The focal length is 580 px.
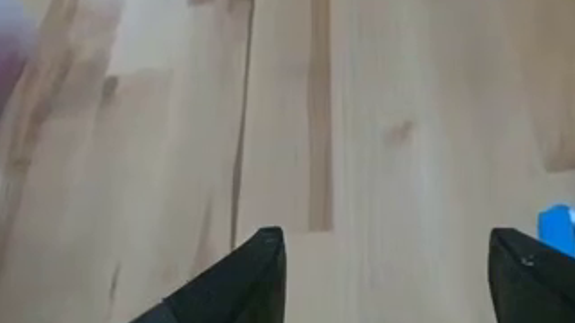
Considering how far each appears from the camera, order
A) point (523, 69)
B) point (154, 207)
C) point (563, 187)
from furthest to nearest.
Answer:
point (154, 207), point (523, 69), point (563, 187)

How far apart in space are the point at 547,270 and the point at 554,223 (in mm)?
137

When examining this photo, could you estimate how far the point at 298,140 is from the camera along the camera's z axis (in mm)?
270

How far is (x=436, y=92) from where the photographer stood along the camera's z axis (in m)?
0.260

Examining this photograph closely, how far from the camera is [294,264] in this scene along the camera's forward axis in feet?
0.783

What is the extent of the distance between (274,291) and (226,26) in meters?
0.255

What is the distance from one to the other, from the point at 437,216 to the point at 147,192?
0.450 ft

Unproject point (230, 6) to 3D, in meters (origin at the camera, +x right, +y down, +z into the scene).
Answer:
(-0.032, -0.089, 0.336)

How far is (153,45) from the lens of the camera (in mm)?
338

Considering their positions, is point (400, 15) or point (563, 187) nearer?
point (563, 187)

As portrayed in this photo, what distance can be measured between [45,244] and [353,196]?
150 mm

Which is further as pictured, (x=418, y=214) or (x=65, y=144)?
(x=65, y=144)

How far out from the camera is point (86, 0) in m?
0.382

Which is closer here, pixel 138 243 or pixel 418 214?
pixel 418 214

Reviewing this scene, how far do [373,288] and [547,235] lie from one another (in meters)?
0.068

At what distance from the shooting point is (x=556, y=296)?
0.076m

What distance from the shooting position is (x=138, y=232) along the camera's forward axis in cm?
27.2

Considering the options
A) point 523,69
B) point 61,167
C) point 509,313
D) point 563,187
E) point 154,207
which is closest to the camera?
point 509,313

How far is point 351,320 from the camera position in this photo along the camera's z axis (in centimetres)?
21.9

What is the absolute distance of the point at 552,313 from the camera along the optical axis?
77 millimetres

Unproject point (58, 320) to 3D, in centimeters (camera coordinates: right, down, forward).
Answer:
(-9.9, 6.9, 26.2)

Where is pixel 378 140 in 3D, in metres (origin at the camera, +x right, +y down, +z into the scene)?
(0.041, -0.009, 0.256)

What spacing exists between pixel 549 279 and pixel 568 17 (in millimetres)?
218
